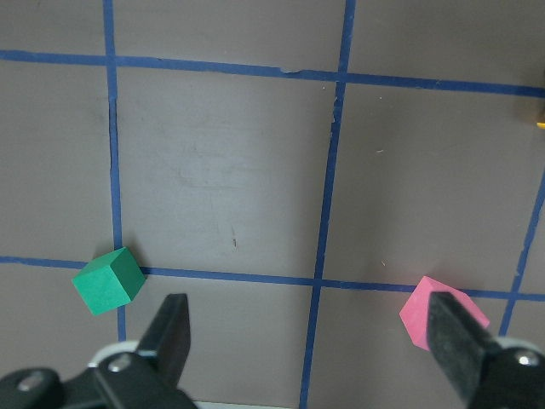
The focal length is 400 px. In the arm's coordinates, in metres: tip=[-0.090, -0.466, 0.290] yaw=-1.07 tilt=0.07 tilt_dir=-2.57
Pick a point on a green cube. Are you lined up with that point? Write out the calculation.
Green cube: pixel (108, 283)
Where the gripper would land: (294, 166)
Error right in the image ≈ -0.202 m
Error up in the image ≈ -0.114 m
Image right, in the arm's axes = (cos(yaw), sin(yaw)) = (cos(-1.07), sin(-1.07)) = (0.480, -0.877)
Image up, in the arm's axes = (-sin(yaw), cos(yaw)) = (0.877, 0.480)
Move = error right * image right + error up * image up = -0.202 * (0.480, -0.877) + (-0.114) * (0.877, 0.480) = (-0.197, 0.122) m
Goal = tip + move = (-0.090, -0.466) + (-0.197, 0.122) = (-0.287, -0.344) m
Distance to move = sqrt((-0.197)^2 + 0.122^2) = 0.232 m
Lined up (within 0.02 m)? 0.232 >= 0.02, so no
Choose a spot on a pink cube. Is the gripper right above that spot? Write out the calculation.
Pink cube: pixel (413, 314)
Where the gripper would land: (294, 166)
Error right in the image ≈ 0.134 m
Error up in the image ≈ -0.170 m
Image right, in the arm's axes = (cos(yaw), sin(yaw)) = (cos(-1.07), sin(-1.07)) = (0.480, -0.877)
Image up, in the arm's axes = (-sin(yaw), cos(yaw)) = (0.877, 0.480)
Move = error right * image right + error up * image up = 0.134 * (0.480, -0.877) + (-0.170) * (0.877, 0.480) = (-0.085, -0.199) m
Goal = tip + move = (-0.090, -0.466) + (-0.085, -0.199) = (-0.175, -0.665) m
Distance to move = sqrt((-0.085)^2 + (-0.199)^2) = 0.216 m
Lined up (within 0.02 m)? 0.216 >= 0.02, so no
